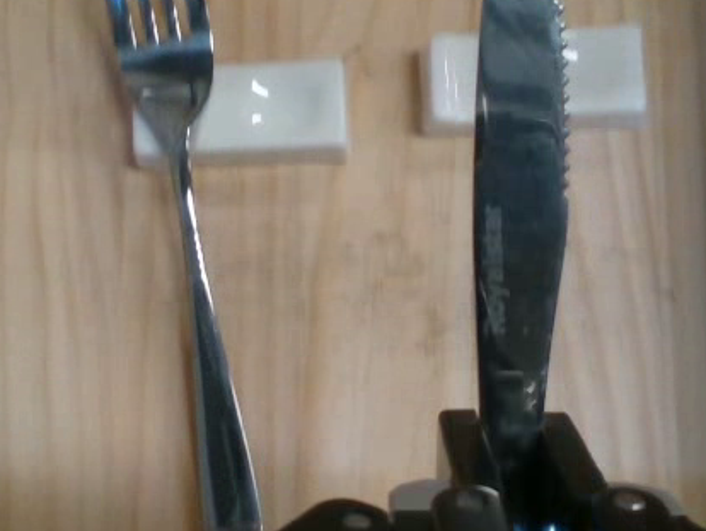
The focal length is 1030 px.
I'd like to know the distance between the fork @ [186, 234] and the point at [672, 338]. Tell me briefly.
Around 0.172 m.
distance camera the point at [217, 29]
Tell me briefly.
I'd estimate 0.385 m.
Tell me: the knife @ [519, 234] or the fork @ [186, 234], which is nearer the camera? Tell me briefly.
Should be the knife.
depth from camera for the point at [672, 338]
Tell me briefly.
I'd say 0.362 m.
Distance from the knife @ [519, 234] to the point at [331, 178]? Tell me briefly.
About 0.209 m apart.
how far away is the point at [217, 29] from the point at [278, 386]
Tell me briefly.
About 0.134 m apart.
